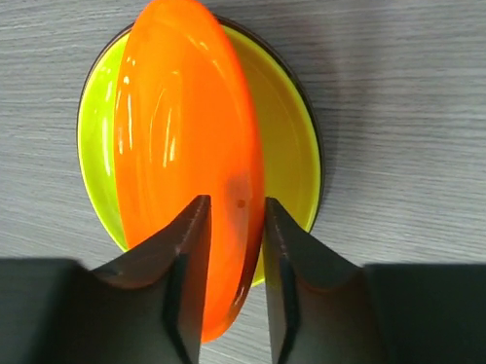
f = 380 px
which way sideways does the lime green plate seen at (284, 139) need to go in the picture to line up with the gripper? left
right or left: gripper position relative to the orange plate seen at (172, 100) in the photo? right
